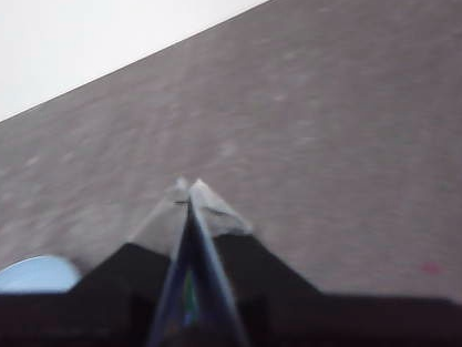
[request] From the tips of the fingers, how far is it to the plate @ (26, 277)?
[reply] 43.1 cm
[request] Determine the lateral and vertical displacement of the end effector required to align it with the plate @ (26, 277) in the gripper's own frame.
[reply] left: 16.4 cm and down: 27.5 cm
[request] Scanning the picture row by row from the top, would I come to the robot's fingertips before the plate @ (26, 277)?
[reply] yes
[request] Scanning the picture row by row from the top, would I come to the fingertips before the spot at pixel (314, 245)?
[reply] yes
